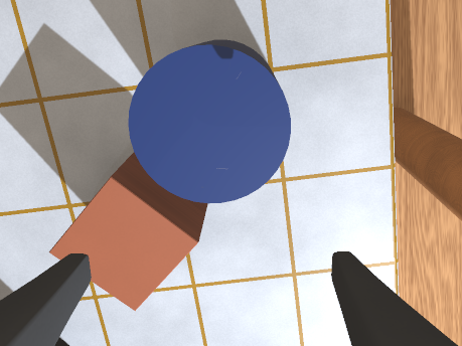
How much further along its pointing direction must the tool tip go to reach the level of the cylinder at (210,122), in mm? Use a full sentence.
In the pointing direction, the distance still to close between the jaws and the cylinder at (210,122) is 37 millimetres.

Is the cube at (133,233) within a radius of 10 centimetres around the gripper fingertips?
Yes

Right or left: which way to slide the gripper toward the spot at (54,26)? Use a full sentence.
To reach the spot at (54,26), the hand has to go left.

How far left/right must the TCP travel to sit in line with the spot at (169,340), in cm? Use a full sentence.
Seen from the wrist camera, the spot at (169,340) is offset from the fingertips by 3.6 centimetres left.

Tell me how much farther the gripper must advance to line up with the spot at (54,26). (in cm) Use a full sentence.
Projected onto the approach axis, the distance from the fingertips to the spot at (54,26) comes to 10.2 centimetres.

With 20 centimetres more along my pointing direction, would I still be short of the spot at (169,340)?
No

